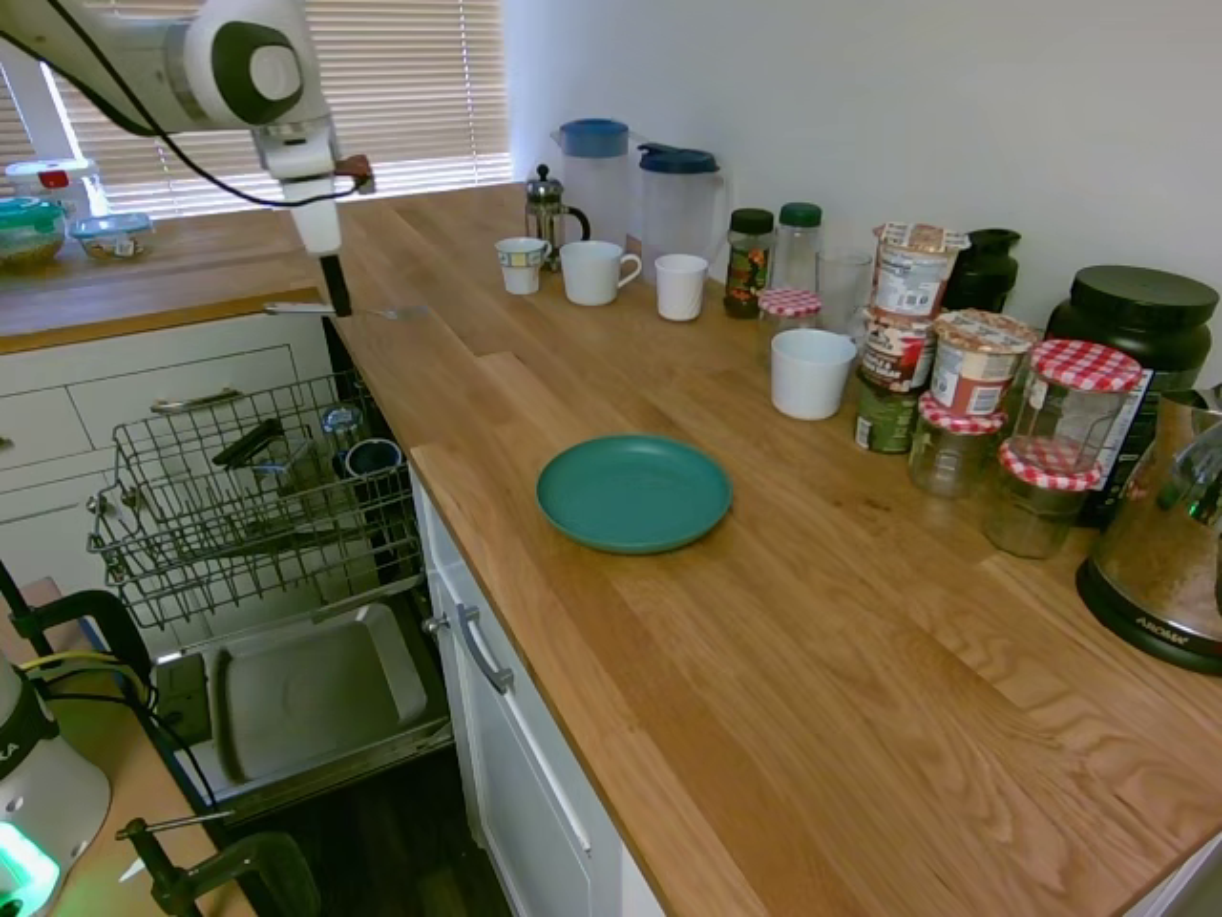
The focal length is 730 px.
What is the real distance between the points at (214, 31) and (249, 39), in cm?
2.7
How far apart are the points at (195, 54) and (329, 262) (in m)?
0.254
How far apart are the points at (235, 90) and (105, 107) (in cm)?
13.5
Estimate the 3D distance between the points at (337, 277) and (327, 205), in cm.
13.0
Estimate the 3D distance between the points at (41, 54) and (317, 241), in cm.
25.4
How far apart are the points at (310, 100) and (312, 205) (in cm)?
11.3
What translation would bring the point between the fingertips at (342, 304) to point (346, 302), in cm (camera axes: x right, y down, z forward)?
0.8, 0.0, -1.0
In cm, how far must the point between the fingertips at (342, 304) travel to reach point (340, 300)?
1.5
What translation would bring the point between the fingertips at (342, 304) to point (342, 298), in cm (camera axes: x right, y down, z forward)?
0.5, -0.4, -1.5
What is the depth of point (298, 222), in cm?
75.5
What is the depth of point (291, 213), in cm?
74.9
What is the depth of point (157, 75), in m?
0.652
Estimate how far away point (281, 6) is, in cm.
71.1
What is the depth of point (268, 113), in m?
0.691
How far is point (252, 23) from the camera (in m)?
0.667
